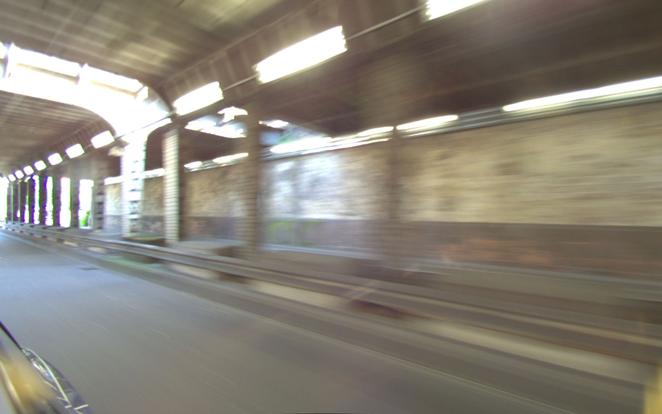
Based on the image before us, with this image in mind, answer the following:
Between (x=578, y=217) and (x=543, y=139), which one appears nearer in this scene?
(x=578, y=217)

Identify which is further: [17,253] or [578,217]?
[17,253]

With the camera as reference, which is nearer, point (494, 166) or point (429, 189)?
point (494, 166)

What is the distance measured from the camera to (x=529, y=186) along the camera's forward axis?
9.13m

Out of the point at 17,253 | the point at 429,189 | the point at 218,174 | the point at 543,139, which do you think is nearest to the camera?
the point at 543,139

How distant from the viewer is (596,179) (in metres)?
8.21

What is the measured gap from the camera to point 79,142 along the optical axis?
45.7 feet

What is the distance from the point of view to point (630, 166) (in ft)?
25.6

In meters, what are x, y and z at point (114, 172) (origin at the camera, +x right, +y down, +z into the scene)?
(-17.69, -2.74, 28.81)

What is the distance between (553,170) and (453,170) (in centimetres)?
257

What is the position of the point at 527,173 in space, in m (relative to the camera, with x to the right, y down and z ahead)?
(5.36, -0.83, 9.17)

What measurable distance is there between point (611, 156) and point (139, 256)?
12210 mm

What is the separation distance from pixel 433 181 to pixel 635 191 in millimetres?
4768

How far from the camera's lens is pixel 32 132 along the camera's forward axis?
578 inches

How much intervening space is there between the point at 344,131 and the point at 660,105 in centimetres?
839

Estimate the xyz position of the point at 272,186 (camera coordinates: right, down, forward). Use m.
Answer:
(-2.46, -0.86, 15.99)

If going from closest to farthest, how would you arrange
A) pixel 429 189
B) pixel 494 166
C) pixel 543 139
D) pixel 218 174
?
pixel 543 139 → pixel 494 166 → pixel 429 189 → pixel 218 174

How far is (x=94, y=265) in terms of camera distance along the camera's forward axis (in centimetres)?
991

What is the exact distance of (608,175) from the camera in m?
8.06

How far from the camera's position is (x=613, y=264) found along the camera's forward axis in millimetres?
7891

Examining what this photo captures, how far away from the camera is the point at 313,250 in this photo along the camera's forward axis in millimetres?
12467

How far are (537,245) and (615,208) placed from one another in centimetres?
182

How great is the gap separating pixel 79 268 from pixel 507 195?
1172cm
